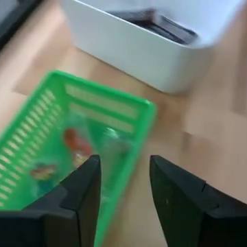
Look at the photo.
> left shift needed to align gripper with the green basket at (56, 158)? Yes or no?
Yes
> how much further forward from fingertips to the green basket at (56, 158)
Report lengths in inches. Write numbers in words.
Four inches
